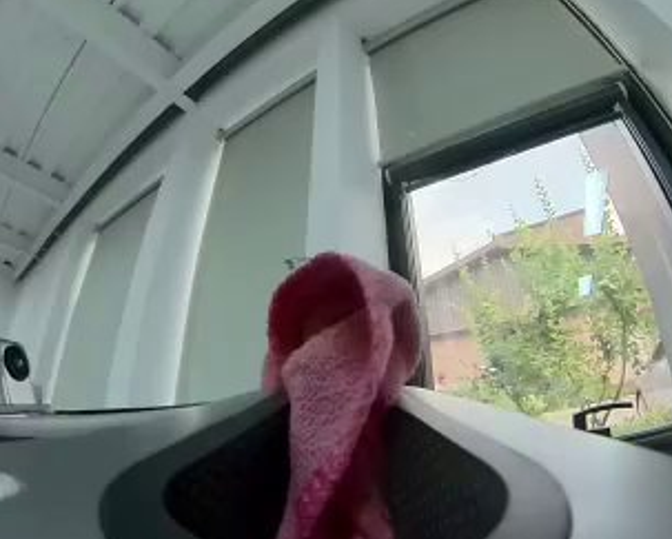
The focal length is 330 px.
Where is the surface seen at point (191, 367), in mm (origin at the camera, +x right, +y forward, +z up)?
(-538, 1204, -372)

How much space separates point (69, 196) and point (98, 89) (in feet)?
4.001

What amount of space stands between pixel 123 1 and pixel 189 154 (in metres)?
0.892

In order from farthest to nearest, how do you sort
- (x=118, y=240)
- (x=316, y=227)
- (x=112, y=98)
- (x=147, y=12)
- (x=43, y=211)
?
(x=43, y=211), (x=118, y=240), (x=112, y=98), (x=147, y=12), (x=316, y=227)

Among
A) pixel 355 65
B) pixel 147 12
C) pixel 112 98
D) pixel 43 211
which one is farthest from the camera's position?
pixel 43 211

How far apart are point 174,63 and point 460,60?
58.75 inches

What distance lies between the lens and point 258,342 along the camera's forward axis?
1.050 m

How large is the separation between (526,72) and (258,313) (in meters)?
1.103

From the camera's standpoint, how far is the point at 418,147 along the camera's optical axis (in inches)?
35.34

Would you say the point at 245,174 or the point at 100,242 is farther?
the point at 100,242

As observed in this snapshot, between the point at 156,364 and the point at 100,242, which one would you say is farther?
the point at 100,242

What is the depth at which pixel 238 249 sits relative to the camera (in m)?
1.265

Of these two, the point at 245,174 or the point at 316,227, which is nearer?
the point at 316,227

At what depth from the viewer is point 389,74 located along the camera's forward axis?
109.2cm

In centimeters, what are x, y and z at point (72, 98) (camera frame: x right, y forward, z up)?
(-173.7, 169.4, 105.4)

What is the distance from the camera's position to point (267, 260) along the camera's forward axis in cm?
114.4

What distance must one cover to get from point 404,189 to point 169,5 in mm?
1504

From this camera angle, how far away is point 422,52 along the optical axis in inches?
40.61

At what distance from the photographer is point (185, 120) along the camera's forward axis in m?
1.634

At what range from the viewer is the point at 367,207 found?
2.715ft

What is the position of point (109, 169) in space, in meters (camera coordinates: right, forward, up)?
(-1.735, 2.222, 0.719)

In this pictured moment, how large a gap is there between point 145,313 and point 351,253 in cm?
91.4

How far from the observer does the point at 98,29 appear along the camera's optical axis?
46.58 inches
